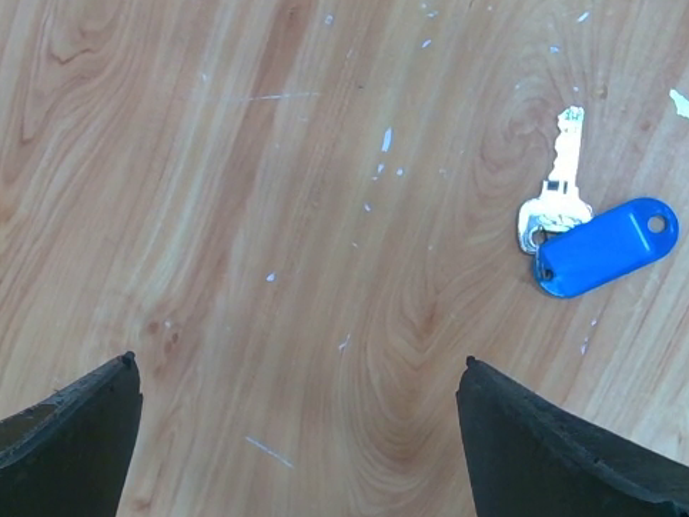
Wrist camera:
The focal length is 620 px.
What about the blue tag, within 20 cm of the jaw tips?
Yes
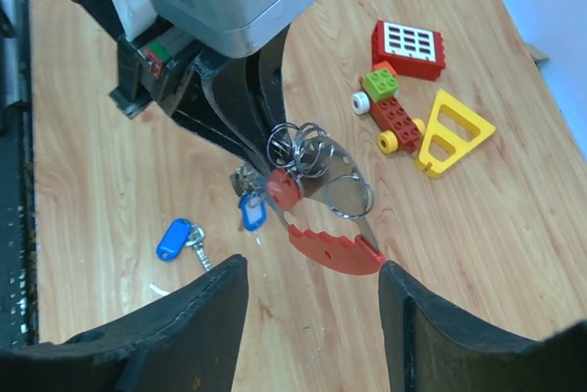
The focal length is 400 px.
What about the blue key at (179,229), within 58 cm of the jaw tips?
Yes
